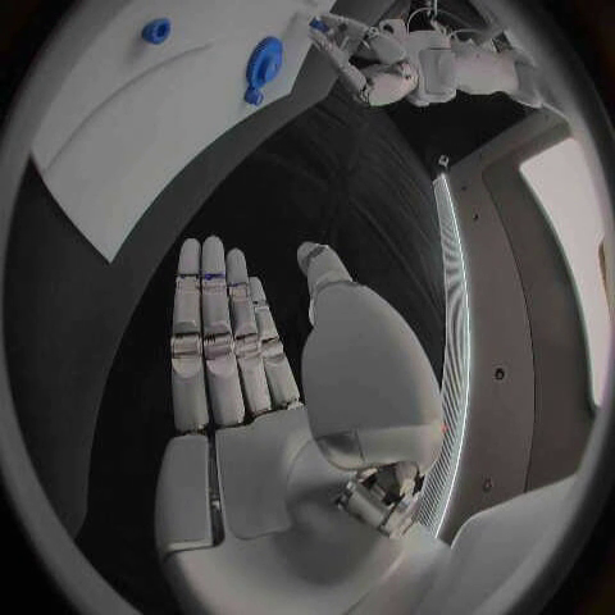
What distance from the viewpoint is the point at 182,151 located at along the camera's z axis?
12.9 centimetres

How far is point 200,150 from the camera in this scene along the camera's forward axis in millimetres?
157

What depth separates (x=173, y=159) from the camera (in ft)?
0.404

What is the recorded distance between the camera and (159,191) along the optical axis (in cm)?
13.0

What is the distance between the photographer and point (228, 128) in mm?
178
